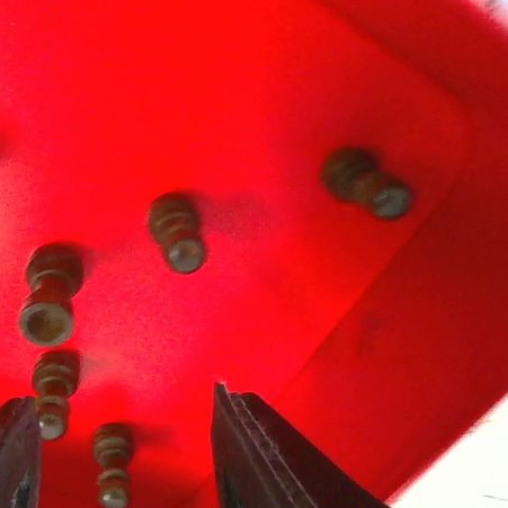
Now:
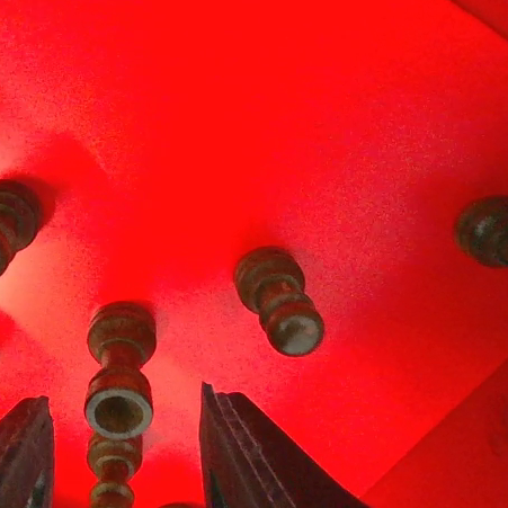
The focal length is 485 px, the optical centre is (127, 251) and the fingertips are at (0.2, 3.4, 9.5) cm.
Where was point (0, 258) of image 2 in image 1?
out of view
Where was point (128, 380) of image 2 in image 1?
[53, 297]
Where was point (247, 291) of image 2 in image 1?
[153, 227]
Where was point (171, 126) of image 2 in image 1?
[88, 96]
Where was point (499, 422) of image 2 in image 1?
[363, 331]
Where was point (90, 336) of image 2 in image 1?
[27, 270]
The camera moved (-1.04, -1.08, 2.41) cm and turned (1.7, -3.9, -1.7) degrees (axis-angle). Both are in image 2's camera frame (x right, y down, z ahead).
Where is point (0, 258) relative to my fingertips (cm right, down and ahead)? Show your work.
In image 1: out of view, so can't triangulate
Depth by eye ≈ 8.9 cm
Right of the camera = (x - centre x) × depth / focal length = (0 - 127) × 8.9 / 485 = -2.3 cm
Down from the camera = (y - centre y) × depth / focal length = (258 - 251) × 8.9 / 485 = 0.1 cm
From the fingertips = (right, down, depth) - fingertips = (-2.3, 0.1, 8.9) - (0.2, 3.4, 9.5) = (-2.5, -3.3, -0.6) cm
If I closed now, would that point be between the fingertips? no
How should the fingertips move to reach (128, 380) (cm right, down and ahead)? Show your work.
In image 1: (53, 297)
Lens distortion: small
With the camera's turn undone = (53, 297) rotated by (-1.7, 3.9, 1.7) degrees = (85, 309)
Disparity in y = 309 - 380 = -71 px
Pixels from centre = 309 - 251 = 58 px
Depth = (focal length × move down - pixels from centre × move ahead) / disparity = (485 × (-1.08) - 58 × 2.41) / (-71) = (-523.8 - 139.78) / (-71) = -663.58 / (-71) = 9.3 cm
Right of the camera = (x - centre x) × depth / focal length = (128 - 127) × 9.3 / 485 = 0.0 cm
Down from the camera = (y - centre y) × depth / focal length = (380 - 251) × 9.3 / 485 = 2.5 cm
From the fingertips = (right, down, depth) - fingertips = (0.0, 2.5, 9.3) - (0.2, 3.4, 9.5) = (-0.2, -0.9, -0.2) cm
If I closed now, would that point be between the fingertips? yes
